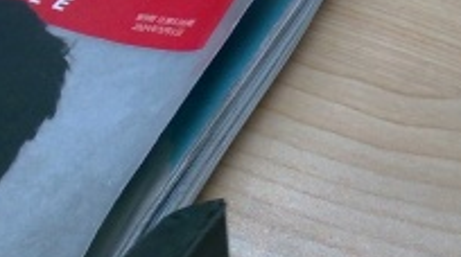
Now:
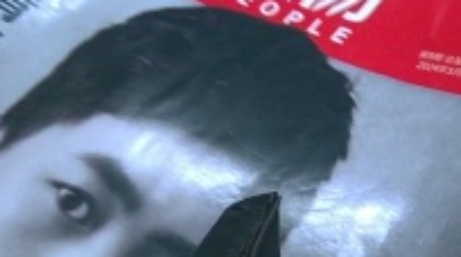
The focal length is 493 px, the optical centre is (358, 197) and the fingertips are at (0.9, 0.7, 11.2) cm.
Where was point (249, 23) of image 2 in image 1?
out of view
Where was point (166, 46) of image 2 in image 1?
out of view
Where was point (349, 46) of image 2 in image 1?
[69, 12]
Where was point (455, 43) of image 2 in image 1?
[168, 5]
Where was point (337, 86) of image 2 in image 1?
[53, 51]
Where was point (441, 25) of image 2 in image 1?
out of view
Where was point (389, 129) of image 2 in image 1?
[98, 86]
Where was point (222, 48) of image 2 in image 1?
out of view
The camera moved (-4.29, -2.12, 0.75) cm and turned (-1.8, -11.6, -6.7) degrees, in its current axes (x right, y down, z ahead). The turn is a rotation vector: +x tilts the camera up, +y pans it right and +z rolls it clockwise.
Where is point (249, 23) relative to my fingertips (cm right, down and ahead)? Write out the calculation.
Match in image 1: out of view, so can't triangulate
Depth ≈ 16.0 cm
Right of the camera = (x - centre x) × depth / focal length = (249 - 358) × 16.0 / 493 = -3.5 cm
Down from the camera = (y - centre y) × depth / focal length = (23 - 197) × 16.0 / 493 = -5.6 cm
Offset = (right, down, depth) - fingertips = (-3.5, -5.6, 16.0) - (0.9, 0.7, 11.2) = (-4.4, -6.3, 4.8) cm
Between the fingers? no
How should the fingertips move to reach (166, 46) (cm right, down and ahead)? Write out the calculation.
Match in image 1: out of view, so can't triangulate
Depth ≈ 15.6 cm
Right of the camera = (x - centre x) × depth / focal length = (166 - 358) × 15.6 / 493 = -6.1 cm
Down from the camera = (y - centre y) × depth / focal length = (46 - 197) × 15.6 / 493 = -4.8 cm
Offset = (right, down, depth) - fingertips = (-6.1, -4.8, 15.6) - (0.9, 0.7, 11.2) = (-7.0, -5.5, 4.4) cm
Between the fingers? no
